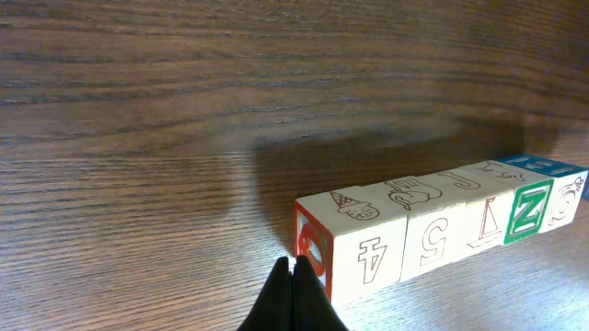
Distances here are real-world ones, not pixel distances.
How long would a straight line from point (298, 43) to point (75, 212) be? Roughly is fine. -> approximately 3 inches
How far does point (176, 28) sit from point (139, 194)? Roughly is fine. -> approximately 2 inches
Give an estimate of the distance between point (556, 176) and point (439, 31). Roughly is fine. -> approximately 4 inches
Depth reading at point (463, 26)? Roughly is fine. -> approximately 5 inches
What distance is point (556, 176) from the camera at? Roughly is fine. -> approximately 6 inches
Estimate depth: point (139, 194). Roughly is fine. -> approximately 4 inches
